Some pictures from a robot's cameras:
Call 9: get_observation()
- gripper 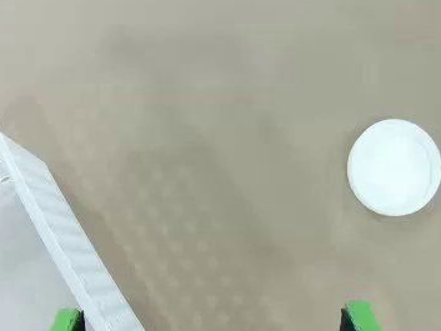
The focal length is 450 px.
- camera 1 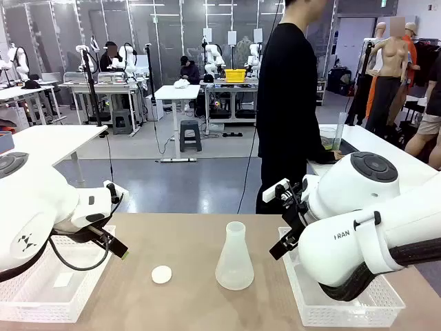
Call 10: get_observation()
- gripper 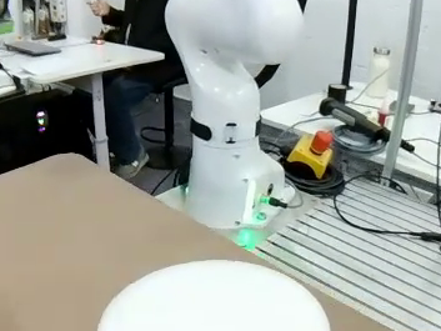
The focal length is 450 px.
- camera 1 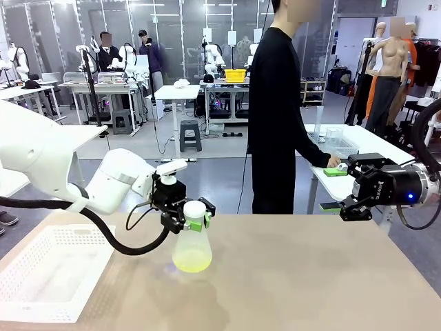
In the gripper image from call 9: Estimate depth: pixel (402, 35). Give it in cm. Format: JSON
{"answer_cm": 26.3}

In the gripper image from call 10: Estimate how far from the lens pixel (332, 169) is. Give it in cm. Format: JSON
{"answer_cm": 96.2}

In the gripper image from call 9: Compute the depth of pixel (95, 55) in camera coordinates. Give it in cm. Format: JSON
{"answer_cm": 27.7}

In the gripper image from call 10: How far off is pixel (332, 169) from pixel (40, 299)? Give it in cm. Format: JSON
{"answer_cm": 70.5}

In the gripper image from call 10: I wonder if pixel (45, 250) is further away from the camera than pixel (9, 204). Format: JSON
{"answer": false}

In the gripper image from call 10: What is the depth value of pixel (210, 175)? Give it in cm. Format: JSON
{"answer_cm": 73.9}

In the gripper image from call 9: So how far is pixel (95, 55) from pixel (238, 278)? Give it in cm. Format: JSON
{"answer_cm": 16.4}

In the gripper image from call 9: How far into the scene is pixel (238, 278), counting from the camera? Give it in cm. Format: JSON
{"answer_cm": 24.5}

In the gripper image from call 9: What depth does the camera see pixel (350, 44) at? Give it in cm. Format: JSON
{"answer_cm": 26.4}

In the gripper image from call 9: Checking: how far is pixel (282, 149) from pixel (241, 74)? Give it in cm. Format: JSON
{"answer_cm": 5.1}

